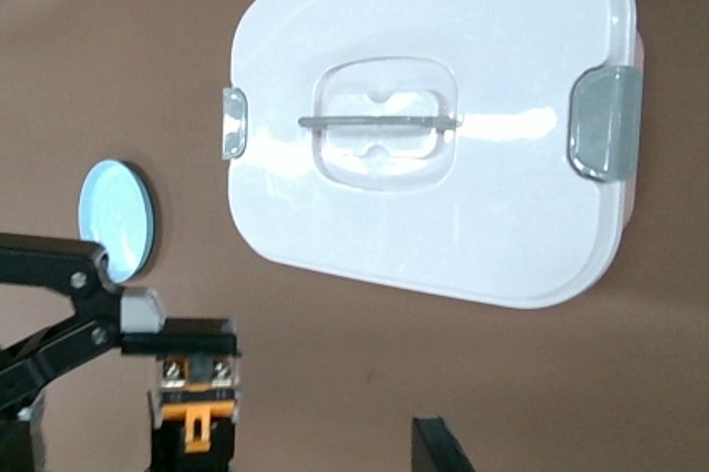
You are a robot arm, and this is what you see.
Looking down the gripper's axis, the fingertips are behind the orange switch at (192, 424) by 0.063 meters.
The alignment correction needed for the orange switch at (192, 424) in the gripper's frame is 0.015 meters left and 0.029 meters down.
